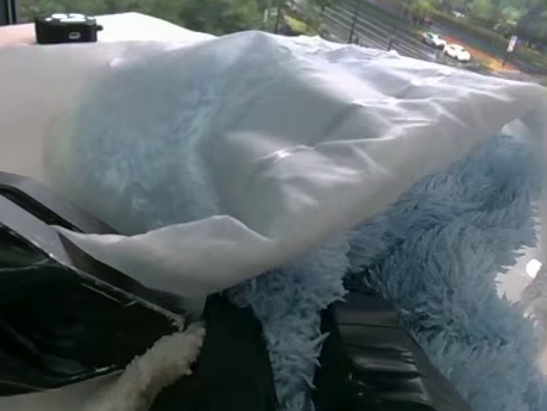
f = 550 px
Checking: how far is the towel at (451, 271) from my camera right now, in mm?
91 millimetres

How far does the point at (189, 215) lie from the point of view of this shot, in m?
0.096 metres

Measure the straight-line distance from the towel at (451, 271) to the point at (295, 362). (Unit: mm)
34 millimetres

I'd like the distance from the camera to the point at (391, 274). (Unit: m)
0.091 metres

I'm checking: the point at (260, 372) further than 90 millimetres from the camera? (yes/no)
No

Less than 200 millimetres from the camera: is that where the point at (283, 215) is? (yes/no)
Yes

